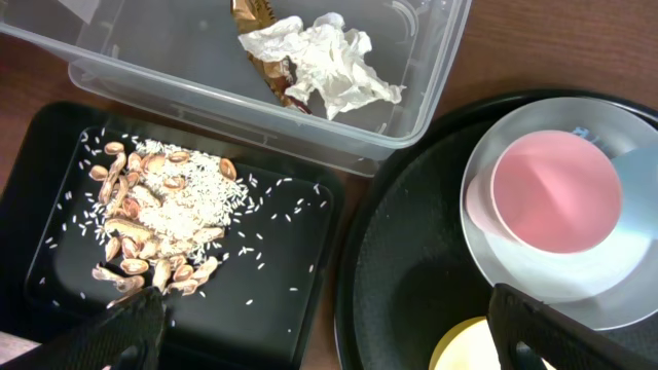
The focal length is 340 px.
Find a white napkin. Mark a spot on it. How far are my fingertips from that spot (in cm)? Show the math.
Where the fingertips would meet: at (326, 303), depth ≈ 9.5 cm
White napkin: at (325, 50), depth ≈ 26.9 cm
Ahead = object depth - fingertip depth = 26.9 - 9.5 = 17.4 cm
Right of the fingertips ≈ -0.3 cm
Down from the fingertips ≈ -14.3 cm
Total distance = √(ahead² + right² + down²) = √(17.4² + (-0.3)² + (-14.3)²) = 22.5 cm
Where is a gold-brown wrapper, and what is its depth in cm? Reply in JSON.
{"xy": [257, 20], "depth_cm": 30.1}
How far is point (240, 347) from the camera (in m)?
0.281
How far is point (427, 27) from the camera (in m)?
0.313
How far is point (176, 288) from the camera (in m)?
0.289
